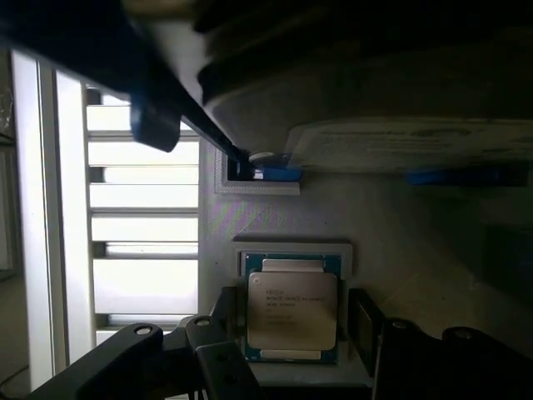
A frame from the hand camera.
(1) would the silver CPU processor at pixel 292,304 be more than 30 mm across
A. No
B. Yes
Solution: B.
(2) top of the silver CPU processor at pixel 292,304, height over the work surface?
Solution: 17 mm
